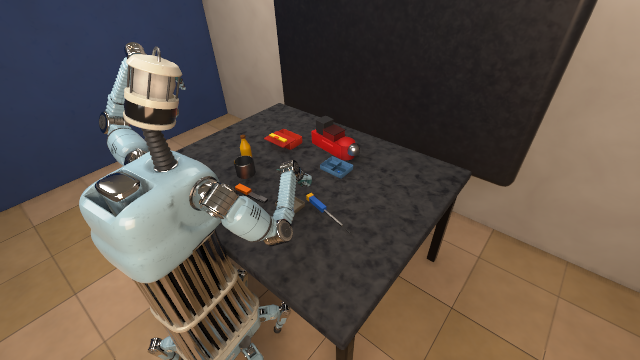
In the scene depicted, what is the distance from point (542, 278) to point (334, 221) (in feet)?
5.349

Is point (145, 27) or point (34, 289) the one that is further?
point (145, 27)

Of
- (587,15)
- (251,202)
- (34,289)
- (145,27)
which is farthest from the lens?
(145,27)

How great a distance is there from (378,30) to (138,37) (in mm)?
2497

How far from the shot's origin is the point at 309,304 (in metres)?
1.146

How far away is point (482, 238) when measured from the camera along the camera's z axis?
2.372 meters

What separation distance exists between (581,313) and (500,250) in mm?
559

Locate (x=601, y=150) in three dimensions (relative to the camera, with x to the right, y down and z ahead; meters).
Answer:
(1.597, -0.167, 1.742)

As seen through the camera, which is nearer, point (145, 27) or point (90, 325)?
point (90, 325)

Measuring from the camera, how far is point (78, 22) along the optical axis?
266.9 cm

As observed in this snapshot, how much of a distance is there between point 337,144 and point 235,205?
0.992 meters

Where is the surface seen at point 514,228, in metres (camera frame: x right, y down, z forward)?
(1.469, 0.366, 2.318)

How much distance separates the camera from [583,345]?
5.708ft

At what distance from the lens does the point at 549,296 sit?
1979 millimetres

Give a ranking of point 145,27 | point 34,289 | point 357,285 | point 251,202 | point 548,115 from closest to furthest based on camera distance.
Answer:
point 251,202, point 357,285, point 548,115, point 34,289, point 145,27

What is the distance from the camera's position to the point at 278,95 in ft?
10.980

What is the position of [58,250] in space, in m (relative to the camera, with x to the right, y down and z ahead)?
(-2.038, 0.549, 2.392)

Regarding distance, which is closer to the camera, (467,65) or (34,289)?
(467,65)

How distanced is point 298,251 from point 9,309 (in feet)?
6.953

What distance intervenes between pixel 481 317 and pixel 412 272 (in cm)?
47.6

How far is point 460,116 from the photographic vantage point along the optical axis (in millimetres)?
1864

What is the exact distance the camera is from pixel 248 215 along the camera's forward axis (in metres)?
1.013

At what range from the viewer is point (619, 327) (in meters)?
1.813
